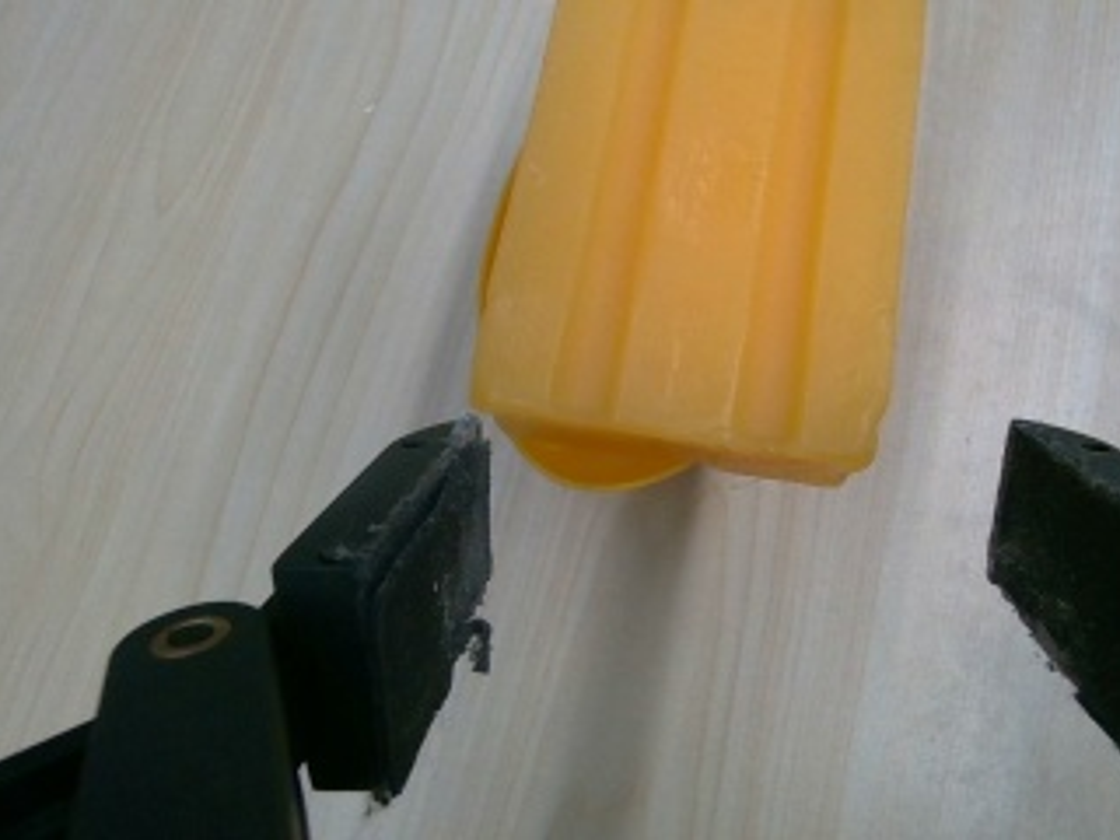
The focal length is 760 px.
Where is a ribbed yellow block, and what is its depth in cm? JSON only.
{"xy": [687, 316], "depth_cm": 12.8}
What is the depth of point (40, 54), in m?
0.244
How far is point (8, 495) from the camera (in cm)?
21.3
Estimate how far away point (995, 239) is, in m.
0.224
